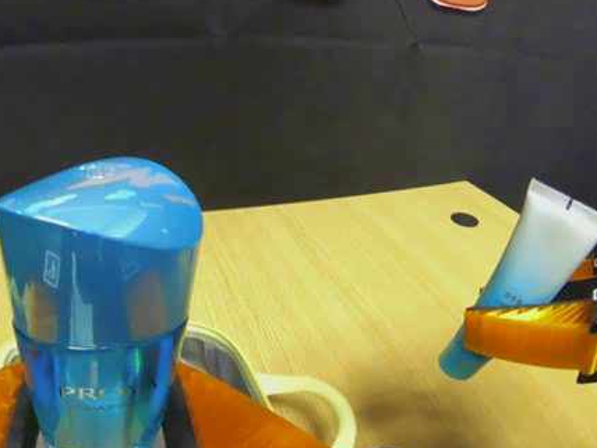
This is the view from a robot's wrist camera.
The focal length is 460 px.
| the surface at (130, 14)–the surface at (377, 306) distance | 0.527 m |
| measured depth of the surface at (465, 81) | 0.763 m |
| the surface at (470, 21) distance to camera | 0.684 m |
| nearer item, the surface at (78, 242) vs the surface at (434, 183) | The surface at (78, 242) |
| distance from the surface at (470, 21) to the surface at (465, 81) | 0.124 m |
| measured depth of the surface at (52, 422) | 0.099 m |
